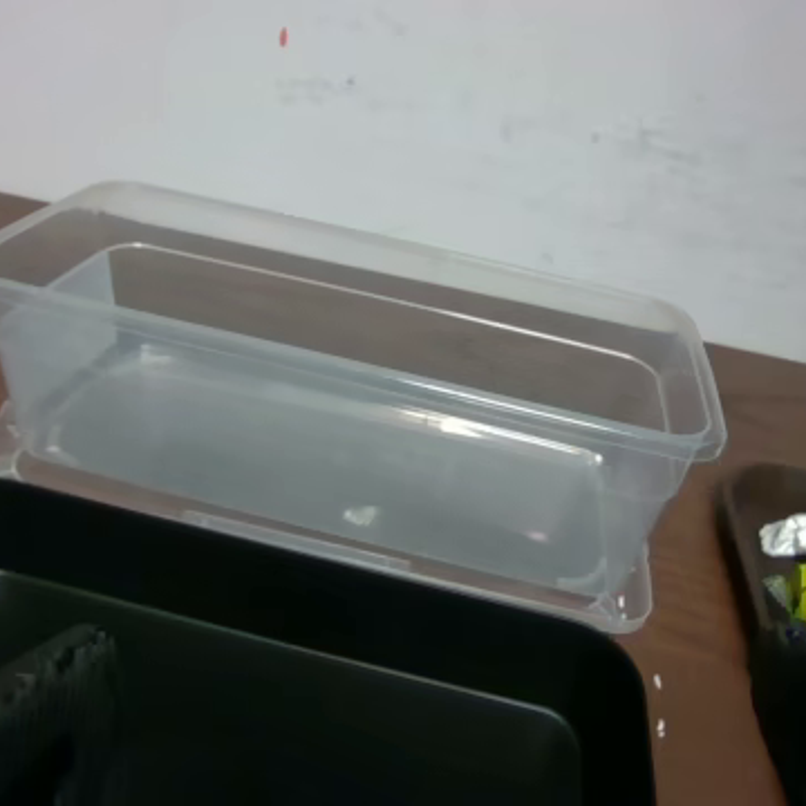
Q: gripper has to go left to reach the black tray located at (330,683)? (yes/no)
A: yes
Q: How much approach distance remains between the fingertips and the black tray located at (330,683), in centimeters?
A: about 13.0 centimeters
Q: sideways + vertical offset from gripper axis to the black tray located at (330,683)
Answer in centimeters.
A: left: 3.8 centimeters, then down: 14.5 centimeters
